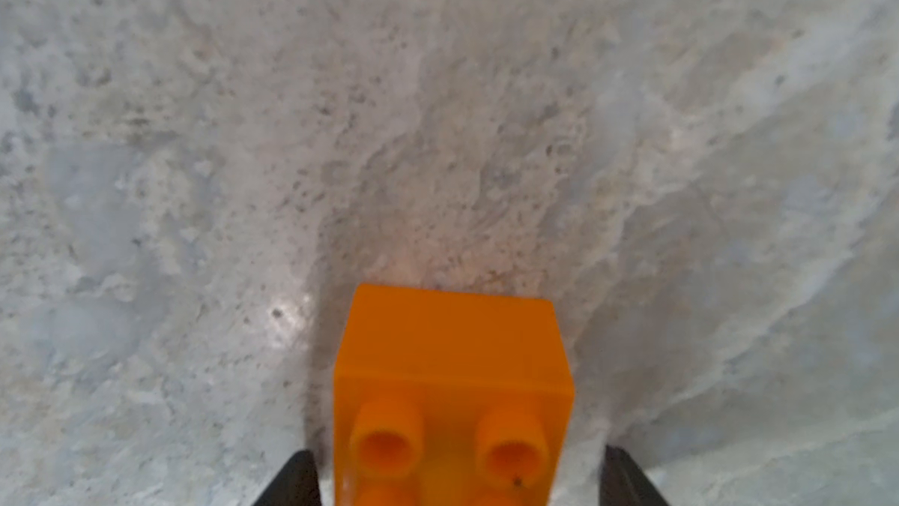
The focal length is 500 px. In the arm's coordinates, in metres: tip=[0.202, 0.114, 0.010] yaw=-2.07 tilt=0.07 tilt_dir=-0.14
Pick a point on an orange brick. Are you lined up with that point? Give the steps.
Orange brick: pixel (447, 408)
Spot straight below the gripper: (457, 469)
Gap right in the image ≈ -0.002 m
Gap up in the image ≈ 0.030 m
Image right, in the arm's axes = (cos(yaw), sin(yaw)) = (cos(-2.07), sin(-2.07)) = (-0.479, -0.878)
Image up, in the arm's axes = (-sin(yaw), cos(yaw)) = (0.878, -0.479)
Move = gap right × image right + gap up × image up = -0.002 × (-0.479, -0.878) + 0.030 × (0.878, -0.479) = (0.027, -0.013) m
Goal = tip + move = (0.202, 0.114) + (0.027, -0.013) = (0.229, 0.101) m
Distance to move = √(0.027² + (-0.013)²) = 0.030 m
Lined up (within 0.02 m)? 0.030 ≥ 0.02, so no
